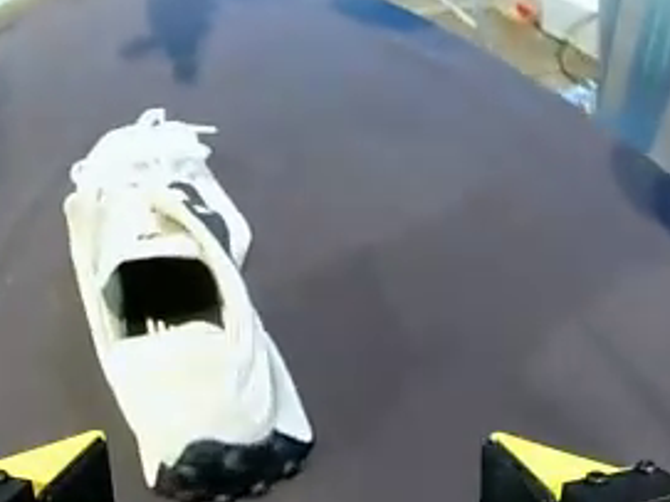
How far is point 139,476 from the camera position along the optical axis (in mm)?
256

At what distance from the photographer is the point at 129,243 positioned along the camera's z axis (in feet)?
0.787

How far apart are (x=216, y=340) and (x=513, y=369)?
7.08 inches

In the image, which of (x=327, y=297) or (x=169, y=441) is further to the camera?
(x=327, y=297)

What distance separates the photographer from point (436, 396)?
27.9cm

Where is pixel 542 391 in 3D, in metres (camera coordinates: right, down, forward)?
(0.119, 0.080, 0.275)

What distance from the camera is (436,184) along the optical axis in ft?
1.281

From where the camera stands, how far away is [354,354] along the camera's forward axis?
0.987 feet

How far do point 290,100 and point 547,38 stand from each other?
82.65 inches

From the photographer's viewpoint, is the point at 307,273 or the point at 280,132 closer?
the point at 307,273

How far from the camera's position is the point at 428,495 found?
0.795 ft

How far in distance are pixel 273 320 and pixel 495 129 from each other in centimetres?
25.8

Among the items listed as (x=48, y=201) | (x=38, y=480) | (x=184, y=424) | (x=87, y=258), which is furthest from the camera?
(x=48, y=201)

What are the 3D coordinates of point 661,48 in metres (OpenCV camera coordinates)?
(0.451, -0.273, 0.576)

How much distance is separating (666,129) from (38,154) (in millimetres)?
812

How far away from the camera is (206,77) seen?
0.526 m

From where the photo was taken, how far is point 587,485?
2.93 inches

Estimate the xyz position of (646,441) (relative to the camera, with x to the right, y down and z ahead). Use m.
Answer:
(0.179, 0.108, 0.246)

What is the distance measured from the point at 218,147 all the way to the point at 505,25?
2.210 metres

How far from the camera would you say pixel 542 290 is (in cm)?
32.0

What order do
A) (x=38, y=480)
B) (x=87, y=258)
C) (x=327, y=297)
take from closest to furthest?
1. (x=38, y=480)
2. (x=87, y=258)
3. (x=327, y=297)

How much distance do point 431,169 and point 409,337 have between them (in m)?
0.153
